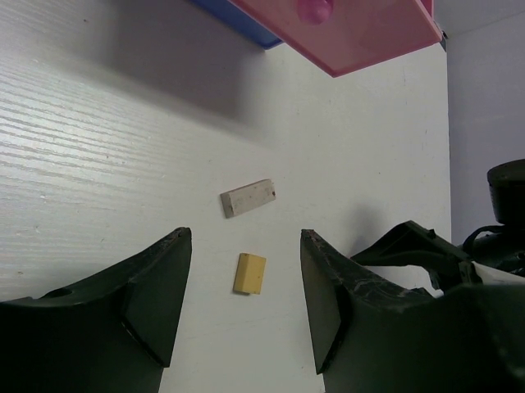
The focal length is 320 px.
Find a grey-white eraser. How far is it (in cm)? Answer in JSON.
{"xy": [247, 198], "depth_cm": 27.7}
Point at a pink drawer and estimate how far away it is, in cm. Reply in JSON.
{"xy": [365, 33], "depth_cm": 19.1}
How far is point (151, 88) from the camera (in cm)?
23.0
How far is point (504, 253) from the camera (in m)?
0.32
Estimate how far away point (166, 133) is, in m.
0.24
